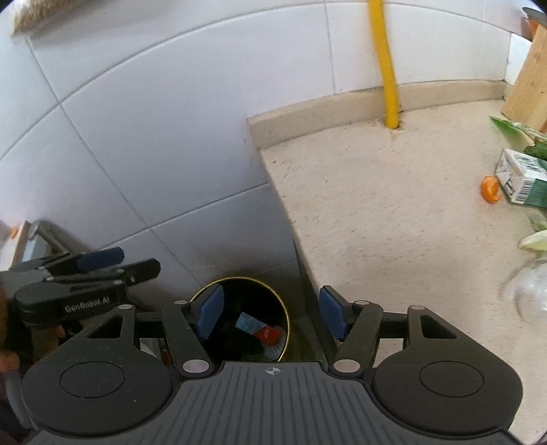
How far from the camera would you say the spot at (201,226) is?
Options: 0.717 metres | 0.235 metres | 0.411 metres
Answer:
0.411 metres
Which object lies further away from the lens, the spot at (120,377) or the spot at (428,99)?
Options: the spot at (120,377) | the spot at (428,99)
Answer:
the spot at (428,99)
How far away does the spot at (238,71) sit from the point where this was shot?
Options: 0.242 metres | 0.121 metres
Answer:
0.242 metres
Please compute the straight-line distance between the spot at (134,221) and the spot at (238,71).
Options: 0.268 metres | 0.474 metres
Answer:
0.268 metres
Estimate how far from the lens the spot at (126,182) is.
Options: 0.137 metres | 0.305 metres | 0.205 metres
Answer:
0.305 metres
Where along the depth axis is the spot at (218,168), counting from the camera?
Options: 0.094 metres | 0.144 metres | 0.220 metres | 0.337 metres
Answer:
0.337 metres
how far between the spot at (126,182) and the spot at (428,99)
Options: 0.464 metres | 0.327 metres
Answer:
0.464 metres
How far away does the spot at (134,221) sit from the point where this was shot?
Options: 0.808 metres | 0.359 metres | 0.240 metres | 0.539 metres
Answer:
0.359 metres
